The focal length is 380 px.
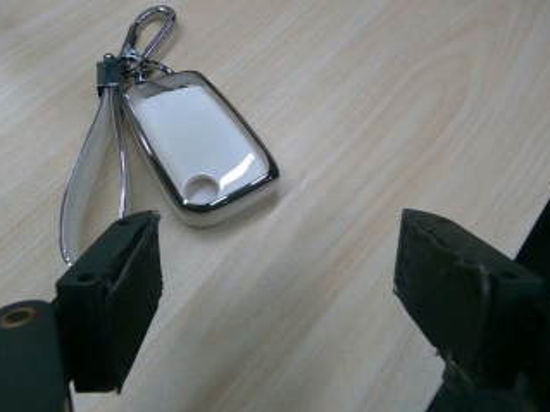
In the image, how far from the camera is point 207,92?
153 mm

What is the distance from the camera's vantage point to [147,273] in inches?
3.32

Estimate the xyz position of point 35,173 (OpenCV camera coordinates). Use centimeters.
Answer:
(-9.7, -1.3, 14.5)

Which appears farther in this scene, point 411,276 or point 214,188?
point 214,188

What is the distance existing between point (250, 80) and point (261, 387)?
12.8cm

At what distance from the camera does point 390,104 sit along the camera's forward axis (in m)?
0.173

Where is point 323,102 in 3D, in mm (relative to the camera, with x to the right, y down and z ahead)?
(21, -47, 170)

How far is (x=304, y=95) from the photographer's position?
17.1cm

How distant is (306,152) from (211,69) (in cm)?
6.1

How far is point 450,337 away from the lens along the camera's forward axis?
3.01 inches

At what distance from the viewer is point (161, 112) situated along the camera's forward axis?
0.145 m

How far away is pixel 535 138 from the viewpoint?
171 millimetres

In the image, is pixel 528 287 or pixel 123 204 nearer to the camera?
pixel 528 287

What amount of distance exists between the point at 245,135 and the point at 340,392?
0.317 ft

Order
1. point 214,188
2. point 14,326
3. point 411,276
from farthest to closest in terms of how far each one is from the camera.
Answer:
point 214,188 > point 411,276 > point 14,326

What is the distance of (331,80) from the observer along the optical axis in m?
0.176

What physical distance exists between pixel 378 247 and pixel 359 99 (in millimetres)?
70
